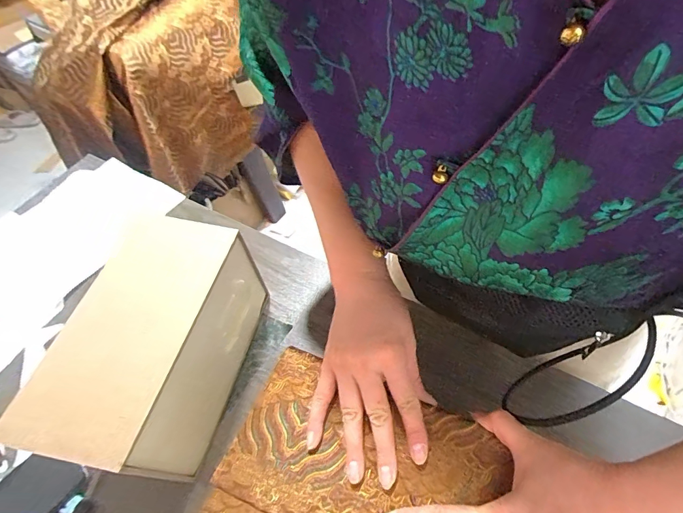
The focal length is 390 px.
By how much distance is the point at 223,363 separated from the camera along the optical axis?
0.520 metres

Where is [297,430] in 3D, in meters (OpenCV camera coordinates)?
(-0.036, 0.147, 0.336)

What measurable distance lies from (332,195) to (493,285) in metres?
0.185

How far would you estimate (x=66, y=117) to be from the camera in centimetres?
92.3

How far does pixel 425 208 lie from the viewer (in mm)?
235

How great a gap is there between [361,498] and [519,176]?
0.855 feet

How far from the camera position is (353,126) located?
0.828ft

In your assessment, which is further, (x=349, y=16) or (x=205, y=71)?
(x=205, y=71)

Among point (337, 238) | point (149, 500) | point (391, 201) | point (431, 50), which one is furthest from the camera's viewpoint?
point (149, 500)

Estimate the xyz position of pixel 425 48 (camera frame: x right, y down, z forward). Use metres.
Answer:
(0.040, -0.099, 0.181)

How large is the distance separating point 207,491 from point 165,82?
0.877 metres

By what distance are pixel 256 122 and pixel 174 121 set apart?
1.040 ft

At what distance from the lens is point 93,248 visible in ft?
3.029

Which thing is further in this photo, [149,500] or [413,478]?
[149,500]

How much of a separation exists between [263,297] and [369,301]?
0.976ft

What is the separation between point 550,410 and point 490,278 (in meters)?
0.352

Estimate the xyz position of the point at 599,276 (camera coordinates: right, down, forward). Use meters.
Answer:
(0.145, 0.011, 0.203)

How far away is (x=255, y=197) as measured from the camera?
1.563 meters

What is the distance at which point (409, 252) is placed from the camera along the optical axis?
260mm

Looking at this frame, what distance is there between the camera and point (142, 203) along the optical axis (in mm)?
997

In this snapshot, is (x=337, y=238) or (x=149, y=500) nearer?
(x=337, y=238)

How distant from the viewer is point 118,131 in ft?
3.223

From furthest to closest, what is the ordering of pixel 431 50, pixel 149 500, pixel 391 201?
1. pixel 149 500
2. pixel 391 201
3. pixel 431 50
